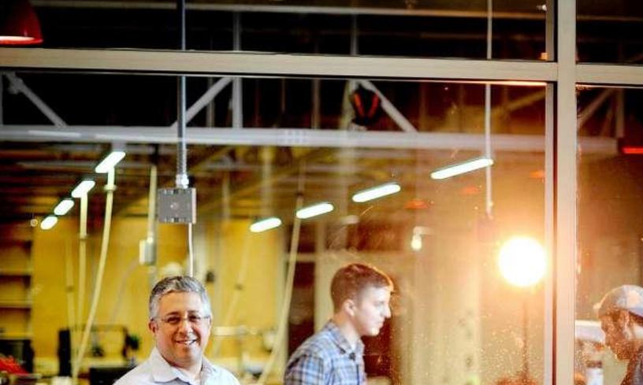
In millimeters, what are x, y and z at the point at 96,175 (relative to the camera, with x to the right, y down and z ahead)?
(-2159, -166, 11426)

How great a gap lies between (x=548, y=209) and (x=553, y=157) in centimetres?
17

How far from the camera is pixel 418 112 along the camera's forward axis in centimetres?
1168

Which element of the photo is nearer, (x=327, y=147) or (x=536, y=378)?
(x=536, y=378)

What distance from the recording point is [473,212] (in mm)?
12064

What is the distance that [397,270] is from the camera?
12.6 meters

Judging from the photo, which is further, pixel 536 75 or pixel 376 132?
pixel 376 132

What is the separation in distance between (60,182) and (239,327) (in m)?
2.78

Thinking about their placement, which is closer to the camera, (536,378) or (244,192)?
(536,378)

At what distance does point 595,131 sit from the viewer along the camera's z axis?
10.9m

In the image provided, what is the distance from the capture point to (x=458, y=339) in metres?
11.6

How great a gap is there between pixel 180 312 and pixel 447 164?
8111mm

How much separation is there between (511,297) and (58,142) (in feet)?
13.7

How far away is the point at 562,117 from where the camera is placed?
3636 millimetres

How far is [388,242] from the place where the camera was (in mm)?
12556

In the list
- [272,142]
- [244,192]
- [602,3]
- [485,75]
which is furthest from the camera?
[244,192]

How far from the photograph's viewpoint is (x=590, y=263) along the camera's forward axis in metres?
4.97

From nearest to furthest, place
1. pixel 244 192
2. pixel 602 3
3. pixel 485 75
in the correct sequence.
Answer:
pixel 485 75, pixel 602 3, pixel 244 192

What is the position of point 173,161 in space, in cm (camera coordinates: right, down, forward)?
(-143, -30, 1148)

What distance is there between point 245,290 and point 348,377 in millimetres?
8124

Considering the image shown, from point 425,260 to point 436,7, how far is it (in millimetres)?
3787

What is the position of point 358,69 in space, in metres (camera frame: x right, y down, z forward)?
(0.11, -0.37, 3.58)

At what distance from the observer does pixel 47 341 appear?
1155 centimetres
